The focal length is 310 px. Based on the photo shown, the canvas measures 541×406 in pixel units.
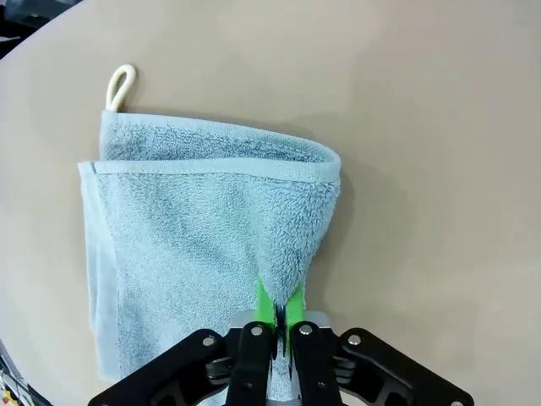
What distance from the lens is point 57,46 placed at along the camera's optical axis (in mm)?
179

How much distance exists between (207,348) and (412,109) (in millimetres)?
133

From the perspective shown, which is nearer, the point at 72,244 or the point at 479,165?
the point at 479,165

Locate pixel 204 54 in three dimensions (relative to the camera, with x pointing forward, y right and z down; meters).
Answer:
(0.150, -0.037, -0.086)

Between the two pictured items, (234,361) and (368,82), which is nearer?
(234,361)

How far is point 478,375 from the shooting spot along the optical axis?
0.508 ft

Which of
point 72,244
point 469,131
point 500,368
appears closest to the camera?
point 469,131

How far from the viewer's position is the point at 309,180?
5.03 inches

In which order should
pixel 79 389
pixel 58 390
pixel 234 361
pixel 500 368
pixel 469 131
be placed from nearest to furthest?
pixel 234 361, pixel 469 131, pixel 500 368, pixel 79 389, pixel 58 390

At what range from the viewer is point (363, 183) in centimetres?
14.6

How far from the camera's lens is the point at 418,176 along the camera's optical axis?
0.449 feet

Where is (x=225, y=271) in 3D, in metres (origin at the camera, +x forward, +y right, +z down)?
(0.164, -0.026, 0.033)

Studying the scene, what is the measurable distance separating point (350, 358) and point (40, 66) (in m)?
0.30

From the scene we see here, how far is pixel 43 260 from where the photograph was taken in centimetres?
25.6

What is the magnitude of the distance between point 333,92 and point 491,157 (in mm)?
86

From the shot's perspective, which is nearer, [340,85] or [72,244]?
[340,85]

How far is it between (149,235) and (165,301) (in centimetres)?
4.5

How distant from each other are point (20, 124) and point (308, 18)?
276 millimetres

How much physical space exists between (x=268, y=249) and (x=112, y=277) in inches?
5.03

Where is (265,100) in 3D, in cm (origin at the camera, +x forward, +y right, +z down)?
(14.8, -0.3, -5.6)

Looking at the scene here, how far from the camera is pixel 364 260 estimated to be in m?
0.16

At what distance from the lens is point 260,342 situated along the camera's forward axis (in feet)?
0.32

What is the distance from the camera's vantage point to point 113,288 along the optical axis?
192mm
